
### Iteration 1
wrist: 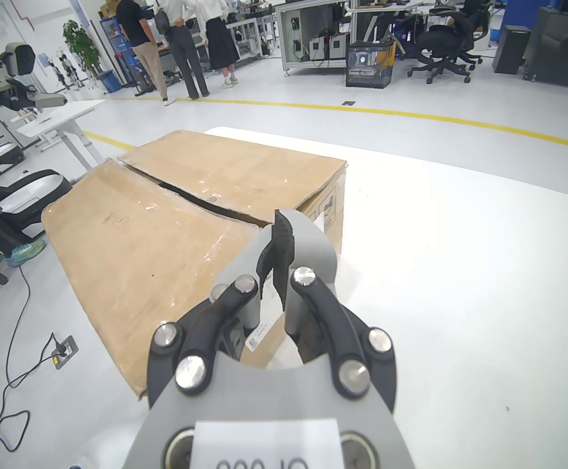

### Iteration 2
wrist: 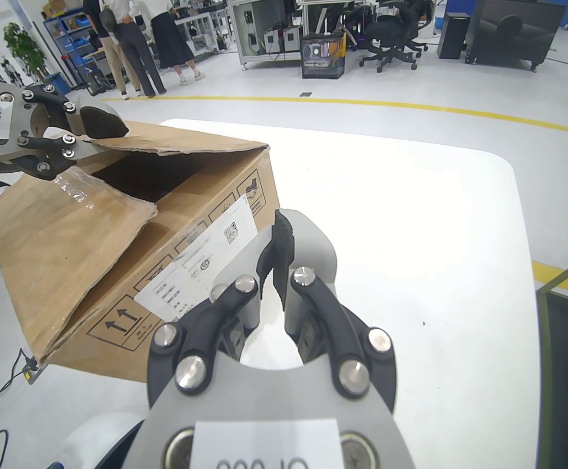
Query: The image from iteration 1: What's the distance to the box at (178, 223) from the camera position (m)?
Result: 0.188 meters
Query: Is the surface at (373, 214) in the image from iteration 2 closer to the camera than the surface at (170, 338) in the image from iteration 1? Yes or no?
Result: No
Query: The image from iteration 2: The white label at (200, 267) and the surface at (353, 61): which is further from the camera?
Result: The surface at (353, 61)
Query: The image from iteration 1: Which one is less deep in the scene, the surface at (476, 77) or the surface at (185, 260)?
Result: The surface at (185, 260)
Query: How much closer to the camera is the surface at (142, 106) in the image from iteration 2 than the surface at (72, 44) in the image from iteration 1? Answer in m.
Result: 1.123 meters
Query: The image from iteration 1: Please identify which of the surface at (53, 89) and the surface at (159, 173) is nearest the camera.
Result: The surface at (159, 173)
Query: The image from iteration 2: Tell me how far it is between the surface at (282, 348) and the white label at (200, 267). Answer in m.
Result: 0.134 meters
